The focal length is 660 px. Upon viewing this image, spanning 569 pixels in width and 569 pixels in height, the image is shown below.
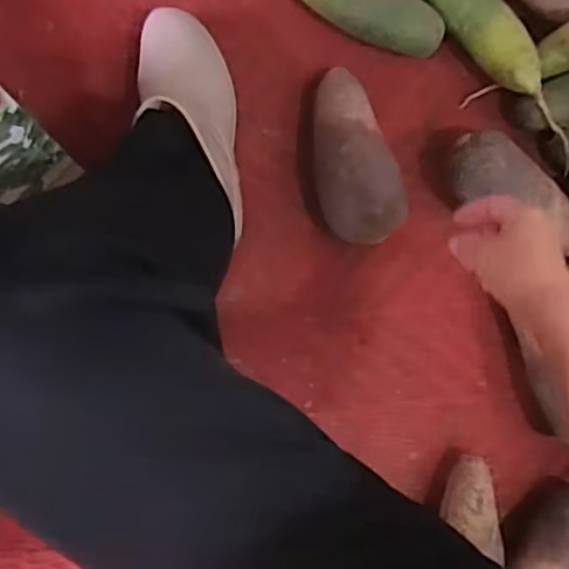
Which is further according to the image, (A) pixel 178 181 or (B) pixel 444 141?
(B) pixel 444 141

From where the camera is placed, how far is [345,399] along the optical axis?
2.275ft

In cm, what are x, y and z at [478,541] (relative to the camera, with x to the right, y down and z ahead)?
(19.3, 25.4, 64.6)

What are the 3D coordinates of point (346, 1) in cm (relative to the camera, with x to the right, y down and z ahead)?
(6.3, -28.2, 66.0)

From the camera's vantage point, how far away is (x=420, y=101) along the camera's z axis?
0.718 metres

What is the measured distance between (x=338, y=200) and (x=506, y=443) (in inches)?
12.75

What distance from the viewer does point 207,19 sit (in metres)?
0.696

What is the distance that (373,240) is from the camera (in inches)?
25.41

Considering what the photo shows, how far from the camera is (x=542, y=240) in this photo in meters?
0.457

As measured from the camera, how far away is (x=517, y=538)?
697 mm

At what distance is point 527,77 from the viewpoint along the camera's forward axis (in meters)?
0.664

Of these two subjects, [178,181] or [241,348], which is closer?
[178,181]

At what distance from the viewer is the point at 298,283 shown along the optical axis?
69.2 cm

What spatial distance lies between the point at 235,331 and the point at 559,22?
47.4cm

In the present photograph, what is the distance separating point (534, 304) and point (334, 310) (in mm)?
287

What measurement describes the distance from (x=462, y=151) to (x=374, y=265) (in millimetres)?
149

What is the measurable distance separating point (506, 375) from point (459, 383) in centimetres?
5.9

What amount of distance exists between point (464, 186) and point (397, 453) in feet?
0.928

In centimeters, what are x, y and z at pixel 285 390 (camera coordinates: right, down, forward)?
(0.3, 11.0, 68.3)

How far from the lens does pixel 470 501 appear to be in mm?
656
